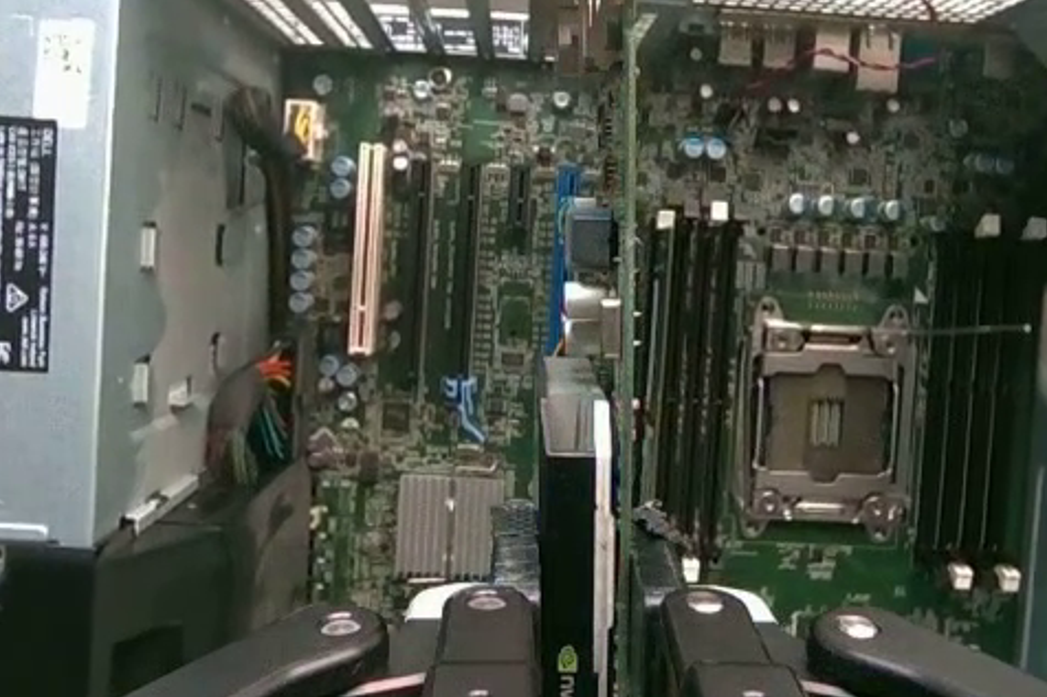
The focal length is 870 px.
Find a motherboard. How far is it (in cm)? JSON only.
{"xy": [836, 223], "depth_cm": 36.8}
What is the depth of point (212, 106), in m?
0.288
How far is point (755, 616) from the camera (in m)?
0.112
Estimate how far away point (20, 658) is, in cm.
21.7
